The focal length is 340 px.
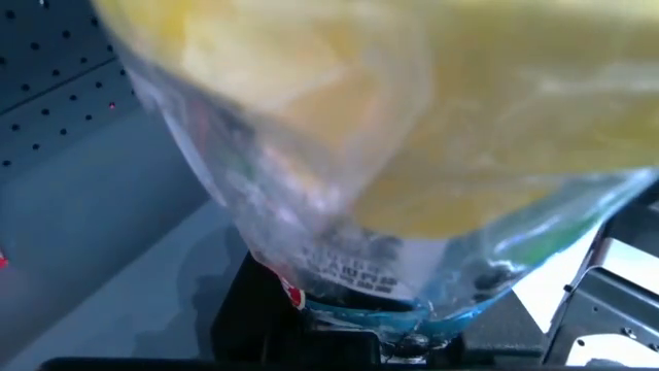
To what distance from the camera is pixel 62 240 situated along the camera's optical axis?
252 millimetres

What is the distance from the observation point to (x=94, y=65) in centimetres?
29.7

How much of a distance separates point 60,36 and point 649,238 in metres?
0.643

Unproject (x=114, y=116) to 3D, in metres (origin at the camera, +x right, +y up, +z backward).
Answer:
(-0.210, 0.071, -0.326)

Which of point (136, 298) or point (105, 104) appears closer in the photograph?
point (136, 298)

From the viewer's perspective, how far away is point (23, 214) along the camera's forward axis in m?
0.263

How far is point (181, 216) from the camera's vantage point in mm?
272

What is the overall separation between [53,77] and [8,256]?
5.74 inches

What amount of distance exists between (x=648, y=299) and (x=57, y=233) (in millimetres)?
575

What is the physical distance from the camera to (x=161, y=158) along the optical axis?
30.5 cm

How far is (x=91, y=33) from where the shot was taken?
0.285 meters

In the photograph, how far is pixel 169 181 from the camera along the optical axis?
0.954 feet

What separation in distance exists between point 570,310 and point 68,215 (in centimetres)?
50.5

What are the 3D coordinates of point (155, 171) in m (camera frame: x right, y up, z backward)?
(-0.153, 0.016, -0.296)

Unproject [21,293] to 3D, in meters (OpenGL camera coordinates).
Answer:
(-0.212, -0.071, -0.228)

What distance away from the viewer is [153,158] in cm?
30.5

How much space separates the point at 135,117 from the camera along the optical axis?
1.091 ft

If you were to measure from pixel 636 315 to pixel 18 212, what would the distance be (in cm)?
60.3

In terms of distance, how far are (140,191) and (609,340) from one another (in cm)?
48.0

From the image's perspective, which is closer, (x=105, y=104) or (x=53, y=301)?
(x=53, y=301)
